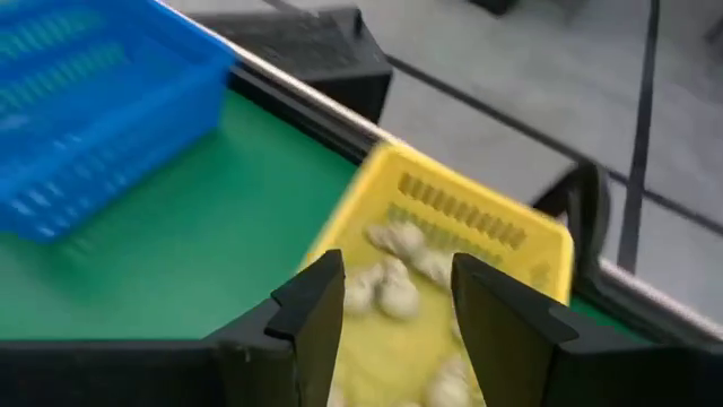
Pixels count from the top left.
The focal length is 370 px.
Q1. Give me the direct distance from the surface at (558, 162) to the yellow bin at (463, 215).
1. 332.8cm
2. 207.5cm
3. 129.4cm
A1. 3. 129.4cm

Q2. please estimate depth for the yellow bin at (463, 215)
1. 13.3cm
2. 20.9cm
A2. 2. 20.9cm

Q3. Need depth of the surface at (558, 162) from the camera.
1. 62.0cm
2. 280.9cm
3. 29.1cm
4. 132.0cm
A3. 4. 132.0cm

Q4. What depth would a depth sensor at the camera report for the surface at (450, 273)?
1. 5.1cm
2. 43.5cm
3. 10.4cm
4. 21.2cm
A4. 4. 21.2cm

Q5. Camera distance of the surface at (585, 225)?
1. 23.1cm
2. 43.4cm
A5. 1. 23.1cm

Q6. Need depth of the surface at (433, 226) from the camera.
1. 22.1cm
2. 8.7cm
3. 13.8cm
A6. 1. 22.1cm

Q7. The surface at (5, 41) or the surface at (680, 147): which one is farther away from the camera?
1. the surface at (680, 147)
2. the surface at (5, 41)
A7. 1. the surface at (680, 147)

